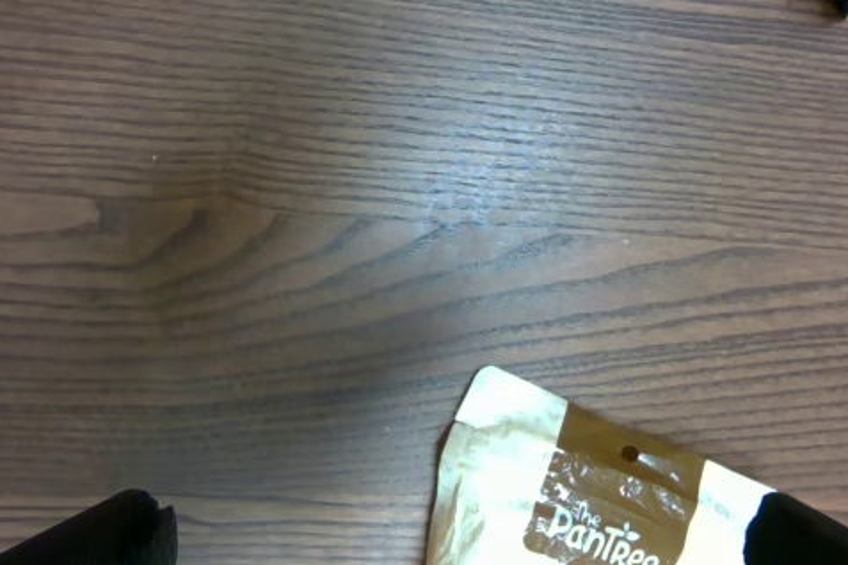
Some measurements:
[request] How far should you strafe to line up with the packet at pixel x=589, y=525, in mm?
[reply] right by 64 mm
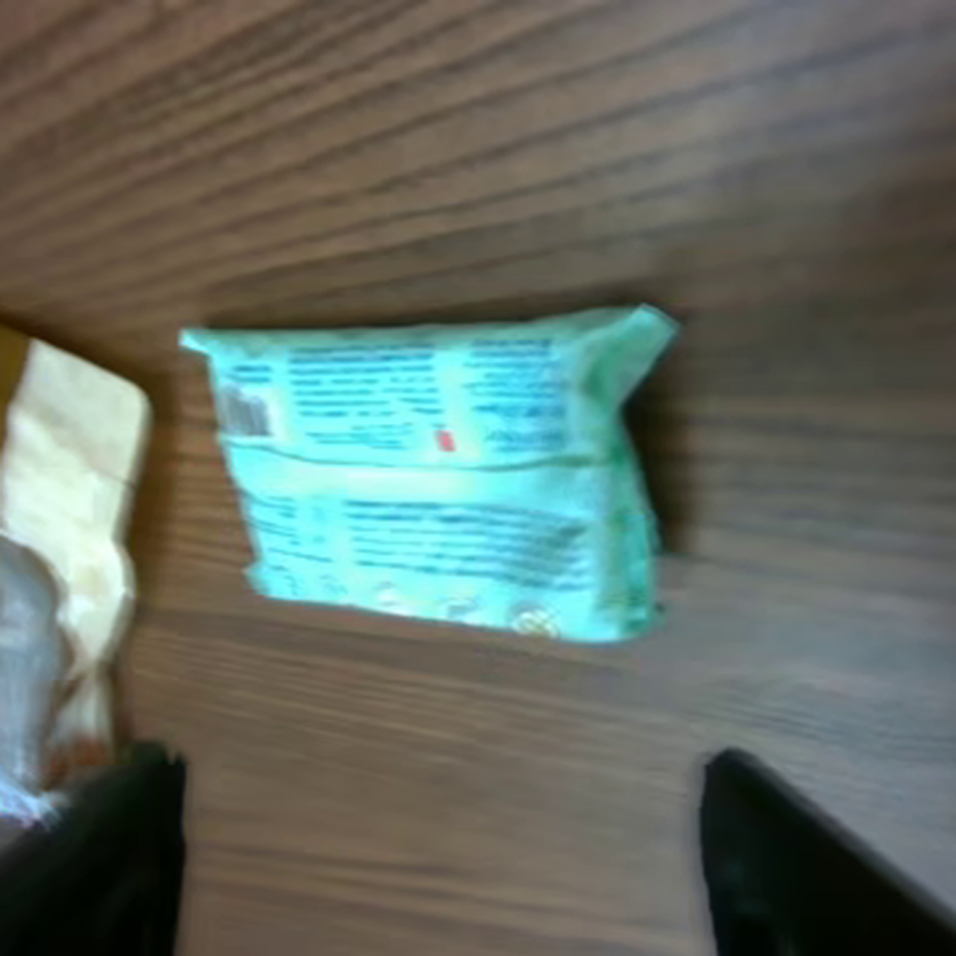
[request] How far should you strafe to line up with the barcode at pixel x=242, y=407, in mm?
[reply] left by 56 mm
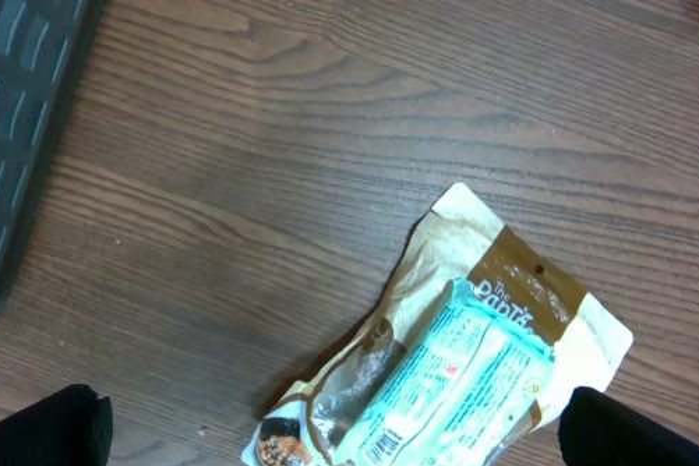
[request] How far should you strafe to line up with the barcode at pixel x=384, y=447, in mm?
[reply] right by 37 mm
